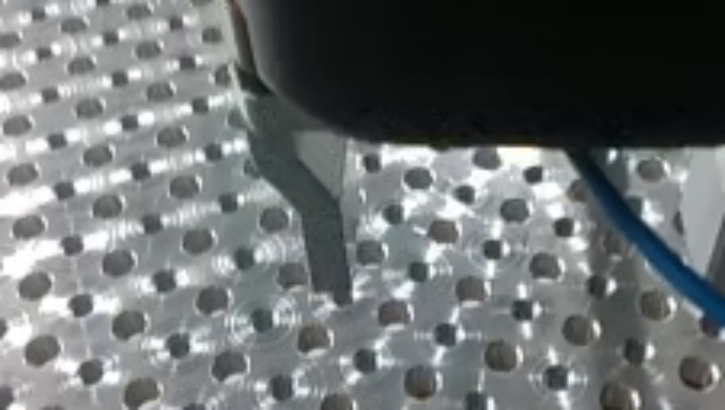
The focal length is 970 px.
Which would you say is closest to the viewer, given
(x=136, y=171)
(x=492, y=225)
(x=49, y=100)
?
(x=492, y=225)

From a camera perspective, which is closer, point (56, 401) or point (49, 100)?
point (56, 401)

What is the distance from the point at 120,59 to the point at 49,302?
90 mm

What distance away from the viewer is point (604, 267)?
0.239m

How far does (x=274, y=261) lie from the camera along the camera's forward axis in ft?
0.821

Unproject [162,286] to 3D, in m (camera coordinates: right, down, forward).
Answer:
(-0.050, 0.021, 0.251)

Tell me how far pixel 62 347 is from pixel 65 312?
0.033 feet

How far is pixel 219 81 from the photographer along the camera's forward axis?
11.78 inches

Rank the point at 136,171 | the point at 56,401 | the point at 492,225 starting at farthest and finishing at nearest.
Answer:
the point at 136,171 → the point at 492,225 → the point at 56,401

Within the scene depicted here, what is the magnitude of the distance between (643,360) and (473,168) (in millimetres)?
71

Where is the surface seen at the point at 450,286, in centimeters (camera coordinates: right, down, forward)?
(2.2, 2.0, 24.0)

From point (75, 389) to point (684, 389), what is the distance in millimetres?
139

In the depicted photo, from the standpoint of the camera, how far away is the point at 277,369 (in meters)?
0.229

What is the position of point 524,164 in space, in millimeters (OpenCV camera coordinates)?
(44, -11, 263)

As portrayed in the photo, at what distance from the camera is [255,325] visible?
239 mm

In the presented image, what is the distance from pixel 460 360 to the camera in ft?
0.741

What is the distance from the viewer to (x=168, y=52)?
1.008 ft

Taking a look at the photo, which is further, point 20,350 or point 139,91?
point 139,91

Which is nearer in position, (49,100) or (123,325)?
(123,325)

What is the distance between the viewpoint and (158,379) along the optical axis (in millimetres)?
231

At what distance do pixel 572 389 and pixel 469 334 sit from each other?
0.028 meters

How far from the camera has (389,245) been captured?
0.821 ft
